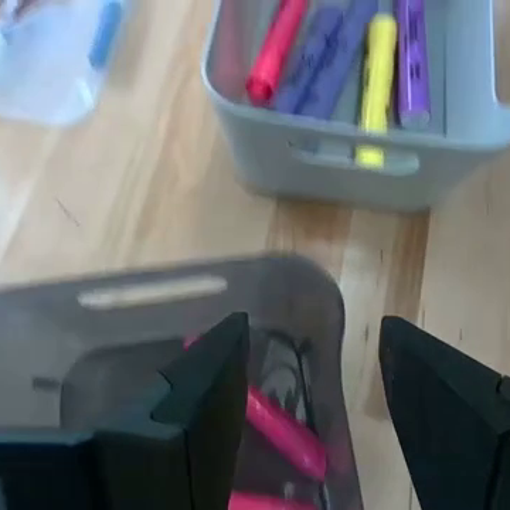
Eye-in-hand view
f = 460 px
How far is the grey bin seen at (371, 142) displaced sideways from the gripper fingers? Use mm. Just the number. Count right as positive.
27
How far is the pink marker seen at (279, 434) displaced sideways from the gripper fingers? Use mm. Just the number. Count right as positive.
-11
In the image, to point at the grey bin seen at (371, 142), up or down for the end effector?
up
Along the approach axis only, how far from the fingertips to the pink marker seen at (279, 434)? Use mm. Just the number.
75
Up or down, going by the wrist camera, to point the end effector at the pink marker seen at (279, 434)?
down
